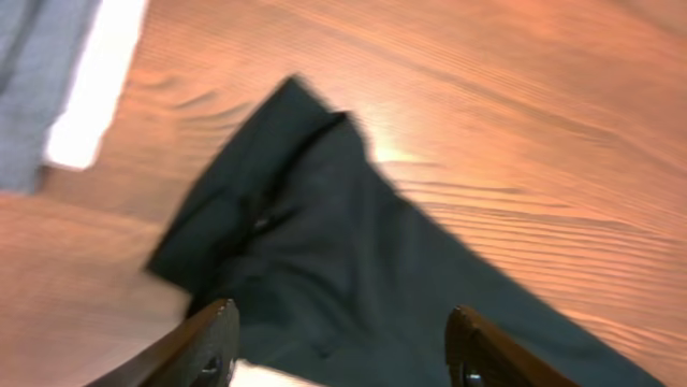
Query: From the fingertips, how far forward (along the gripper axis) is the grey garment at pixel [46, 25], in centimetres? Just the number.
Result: 18.4
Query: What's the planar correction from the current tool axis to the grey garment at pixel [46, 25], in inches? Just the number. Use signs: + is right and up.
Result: -7.8, 2.8
